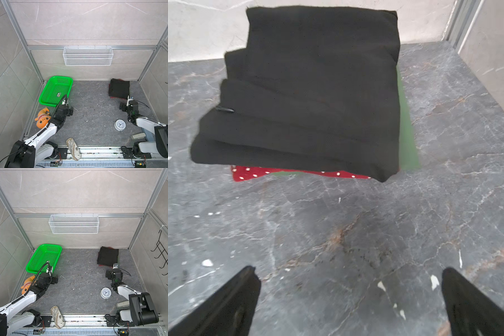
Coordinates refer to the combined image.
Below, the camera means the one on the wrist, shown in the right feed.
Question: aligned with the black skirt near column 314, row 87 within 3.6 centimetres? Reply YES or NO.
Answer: NO

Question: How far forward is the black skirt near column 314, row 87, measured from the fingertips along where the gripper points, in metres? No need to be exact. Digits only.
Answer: 0.16

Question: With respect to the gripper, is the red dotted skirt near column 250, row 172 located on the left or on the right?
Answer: left

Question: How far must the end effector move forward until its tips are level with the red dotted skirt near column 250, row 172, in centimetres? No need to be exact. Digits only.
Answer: 13

